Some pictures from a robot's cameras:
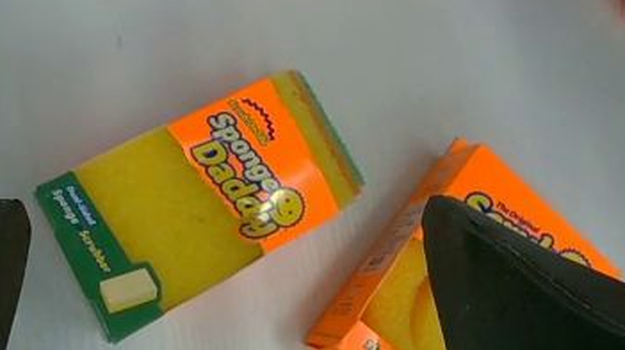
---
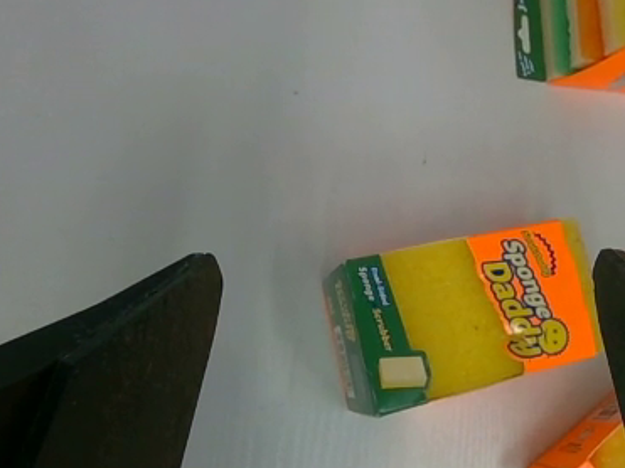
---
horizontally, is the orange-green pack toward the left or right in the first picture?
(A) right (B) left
B
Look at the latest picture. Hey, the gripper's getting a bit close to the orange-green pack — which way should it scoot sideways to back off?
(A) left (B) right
A
